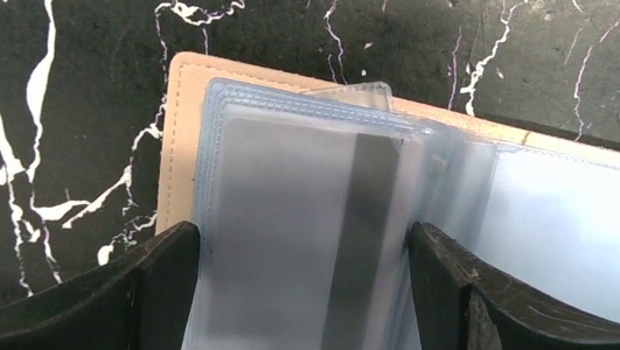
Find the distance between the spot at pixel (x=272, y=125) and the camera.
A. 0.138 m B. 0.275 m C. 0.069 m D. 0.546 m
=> A. 0.138 m
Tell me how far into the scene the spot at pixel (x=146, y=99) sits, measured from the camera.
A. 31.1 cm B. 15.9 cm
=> B. 15.9 cm
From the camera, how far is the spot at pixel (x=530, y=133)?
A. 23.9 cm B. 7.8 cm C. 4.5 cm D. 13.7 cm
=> D. 13.7 cm
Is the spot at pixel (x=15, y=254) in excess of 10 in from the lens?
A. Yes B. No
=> B. No
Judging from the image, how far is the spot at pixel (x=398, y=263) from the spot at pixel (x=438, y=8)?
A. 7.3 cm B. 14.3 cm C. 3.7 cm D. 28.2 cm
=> A. 7.3 cm
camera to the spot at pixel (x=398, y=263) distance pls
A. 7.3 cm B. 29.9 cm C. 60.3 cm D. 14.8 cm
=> D. 14.8 cm
